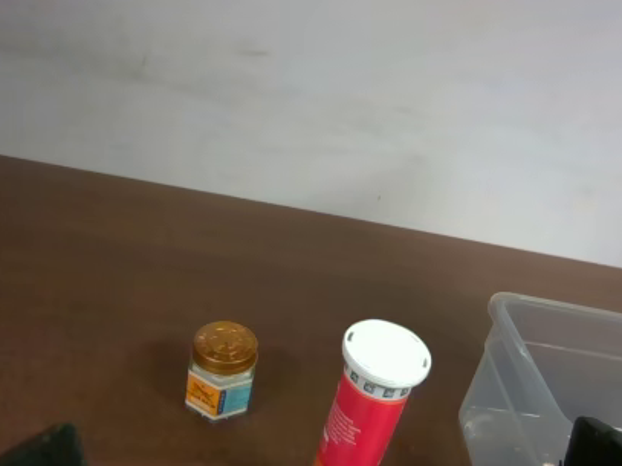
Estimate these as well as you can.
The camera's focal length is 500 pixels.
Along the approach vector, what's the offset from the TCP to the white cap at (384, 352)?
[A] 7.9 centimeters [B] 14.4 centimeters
[A] 7.9 centimeters
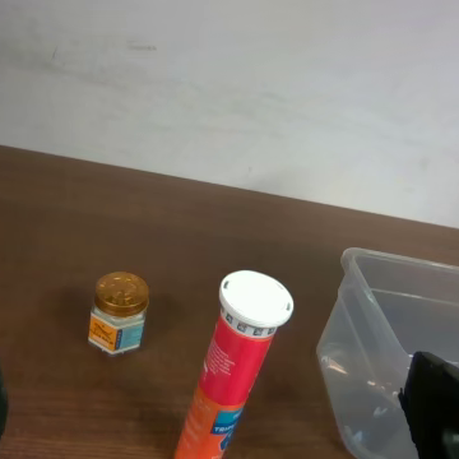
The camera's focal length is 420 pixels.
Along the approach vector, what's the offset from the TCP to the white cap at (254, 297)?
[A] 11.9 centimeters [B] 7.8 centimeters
[B] 7.8 centimeters
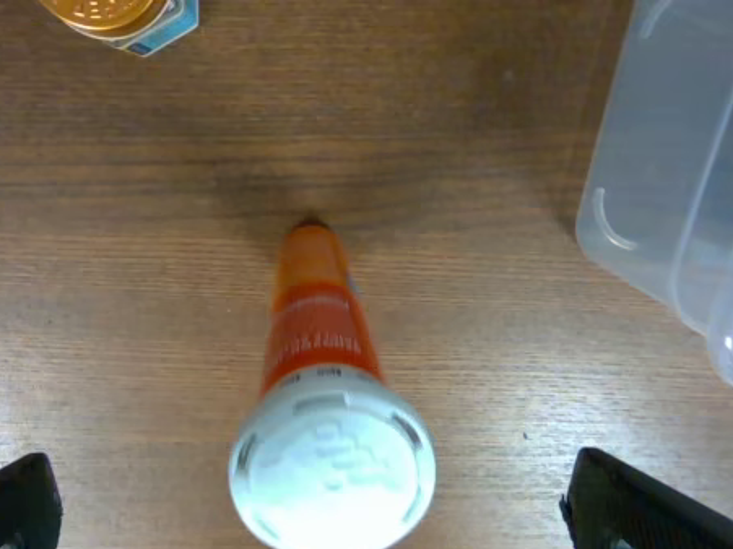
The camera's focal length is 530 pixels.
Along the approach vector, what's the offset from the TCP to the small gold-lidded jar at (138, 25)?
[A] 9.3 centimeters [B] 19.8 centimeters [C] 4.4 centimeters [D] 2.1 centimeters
[A] 9.3 centimeters
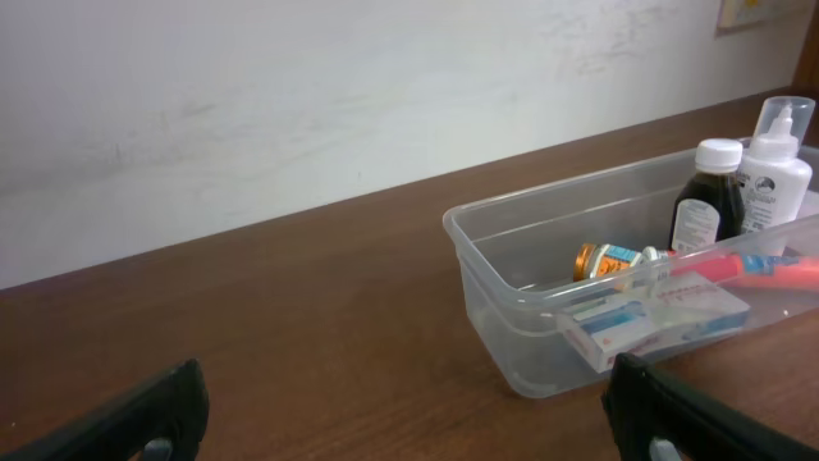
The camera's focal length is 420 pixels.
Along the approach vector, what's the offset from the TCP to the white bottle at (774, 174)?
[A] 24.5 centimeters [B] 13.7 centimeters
[A] 24.5 centimeters
